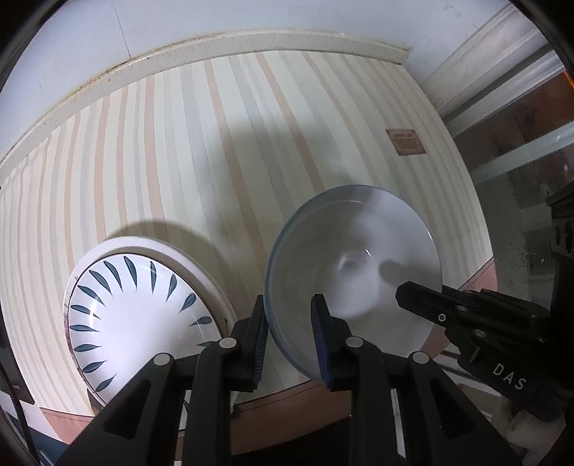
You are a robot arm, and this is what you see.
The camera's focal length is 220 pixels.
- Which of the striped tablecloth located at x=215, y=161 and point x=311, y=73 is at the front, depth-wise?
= striped tablecloth located at x=215, y=161
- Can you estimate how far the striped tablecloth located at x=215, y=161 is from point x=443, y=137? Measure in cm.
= 49.8
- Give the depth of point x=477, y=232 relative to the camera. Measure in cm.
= 36.7
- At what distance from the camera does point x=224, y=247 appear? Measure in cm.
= 25.6
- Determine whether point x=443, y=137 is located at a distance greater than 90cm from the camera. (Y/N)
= N
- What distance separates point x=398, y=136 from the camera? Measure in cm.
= 34.3
